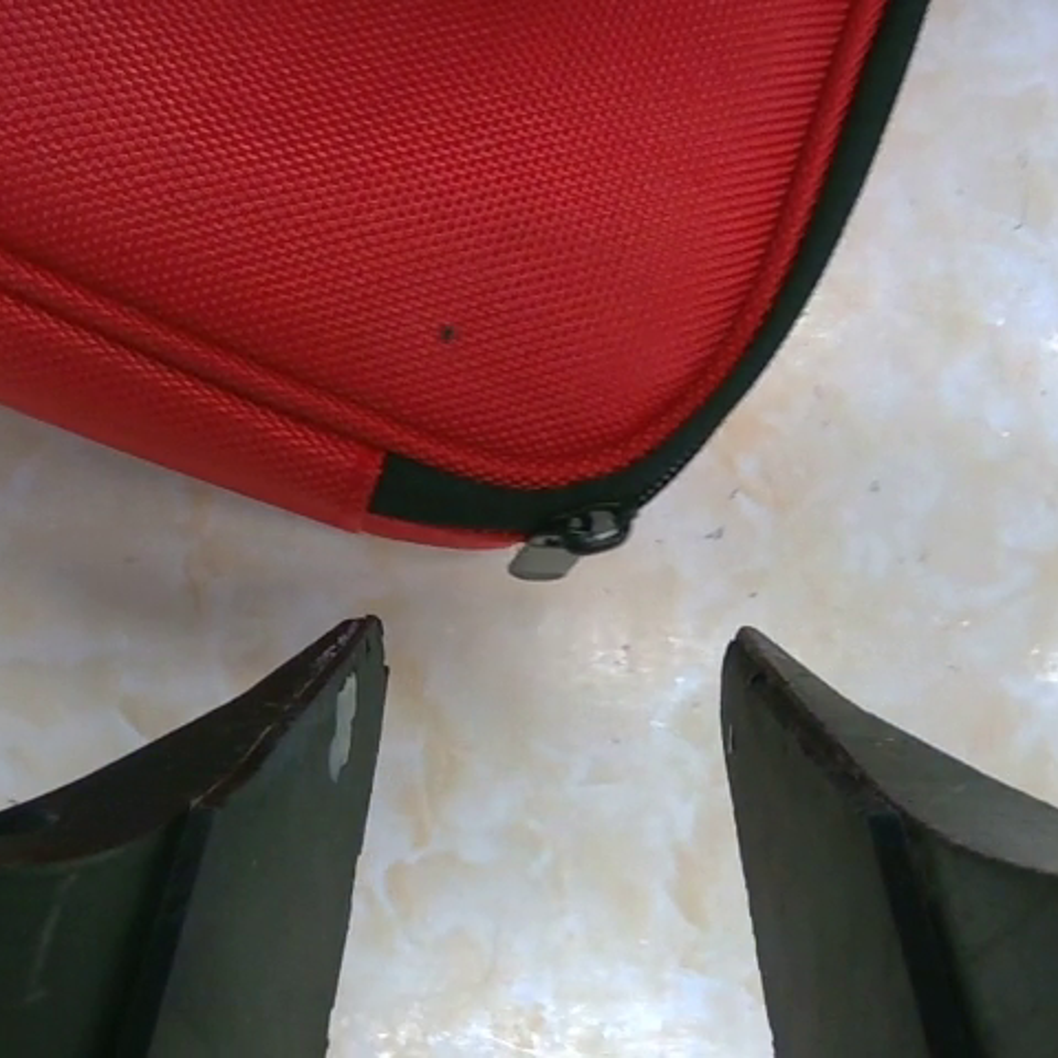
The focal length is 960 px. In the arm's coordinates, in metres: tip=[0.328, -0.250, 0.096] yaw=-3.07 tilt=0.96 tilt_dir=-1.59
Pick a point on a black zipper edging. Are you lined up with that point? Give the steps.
Black zipper edging: at (428, 497)
Where the gripper would land if lowered vertically: (499, 637)
Gap right in the picture ≈ -0.018 m
Gap up in the picture ≈ 0.022 m
Picture right, in the arm's axes = (cos(yaw), sin(yaw)) = (cos(-3.07), sin(-3.07)) = (-0.997, -0.072)
Picture up, in the arm's axes = (-sin(yaw), cos(yaw)) = (0.072, -0.997)
Move = gap right · picture right + gap up · picture up = -0.018 · (-0.997, -0.072) + 0.022 · (0.072, -0.997) = (0.020, -0.021) m
Target = tip + move = (0.328, -0.250) + (0.020, -0.021) = (0.348, -0.271) m
Length of the move = √(0.020² + (-0.021)²) = 0.029 m
Lined up (within 0.02 m)? 0.029 ≥ 0.02, so no
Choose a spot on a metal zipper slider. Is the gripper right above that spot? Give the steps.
Metal zipper slider: at (589, 530)
Where the gripper would land if lowered vertically: (499, 637)
Gap right in the picture ≈ 0.004 m
Gap up in the picture ≈ 0.018 m
Picture right, in the arm's axes = (cos(yaw), sin(yaw)) = (cos(-3.07), sin(-3.07)) = (-0.997, -0.072)
Picture up, in the arm's axes = (-sin(yaw), cos(yaw)) = (0.072, -0.997)
Move = gap right · picture right + gap up · picture up = 0.004 · (-0.997, -0.072) + 0.018 · (0.072, -0.997) = (-0.003, -0.018) m
Target = tip + move = (0.328, -0.250) + (-0.003, -0.018) = (0.325, -0.268) m
Length of the move = √((-0.003)² + (-0.018)²) = 0.018 m
Lined up (within 0.02 m)? 0.018 < 0.02, so yes
